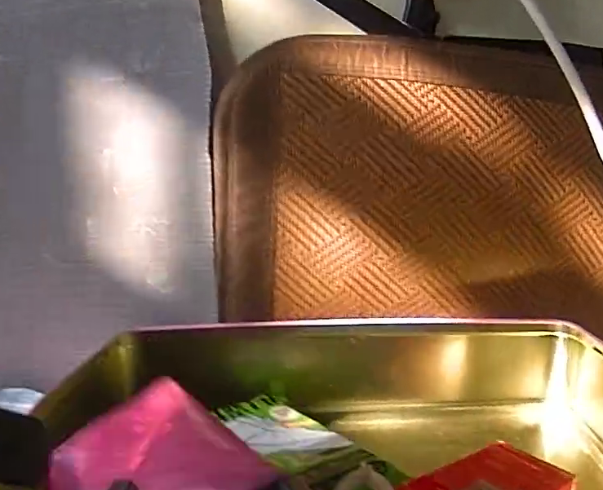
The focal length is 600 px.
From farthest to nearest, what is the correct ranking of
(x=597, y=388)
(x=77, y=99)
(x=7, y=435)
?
(x=77, y=99) → (x=597, y=388) → (x=7, y=435)

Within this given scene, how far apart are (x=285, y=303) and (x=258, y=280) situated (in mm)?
23

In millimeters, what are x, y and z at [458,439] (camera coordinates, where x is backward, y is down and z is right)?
(-365, 120, 103)

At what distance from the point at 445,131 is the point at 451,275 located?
9.3 centimetres

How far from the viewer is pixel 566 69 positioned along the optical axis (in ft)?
0.927

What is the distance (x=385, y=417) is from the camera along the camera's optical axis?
39.3 cm

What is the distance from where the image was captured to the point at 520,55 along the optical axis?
0.378 m

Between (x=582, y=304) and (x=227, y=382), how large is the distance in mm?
261

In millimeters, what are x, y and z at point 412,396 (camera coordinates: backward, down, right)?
(-397, 99, 76)

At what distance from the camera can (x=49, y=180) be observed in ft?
1.252

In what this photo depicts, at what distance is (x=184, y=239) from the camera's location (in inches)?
15.46

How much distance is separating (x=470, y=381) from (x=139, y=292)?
23.2cm

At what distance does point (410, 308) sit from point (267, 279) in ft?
0.322

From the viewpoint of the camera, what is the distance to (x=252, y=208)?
379 mm

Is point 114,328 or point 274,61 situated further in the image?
point 114,328

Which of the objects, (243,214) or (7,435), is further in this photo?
(243,214)

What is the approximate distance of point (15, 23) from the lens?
36.3 centimetres

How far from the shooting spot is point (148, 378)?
38.5cm

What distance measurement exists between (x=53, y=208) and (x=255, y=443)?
209 millimetres

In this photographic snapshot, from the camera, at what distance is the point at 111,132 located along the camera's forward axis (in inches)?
14.97

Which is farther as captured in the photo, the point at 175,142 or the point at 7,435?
the point at 175,142

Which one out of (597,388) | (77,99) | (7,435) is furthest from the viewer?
(77,99)

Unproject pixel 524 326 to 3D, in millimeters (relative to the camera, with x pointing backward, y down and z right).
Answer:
(-385, 49, 150)
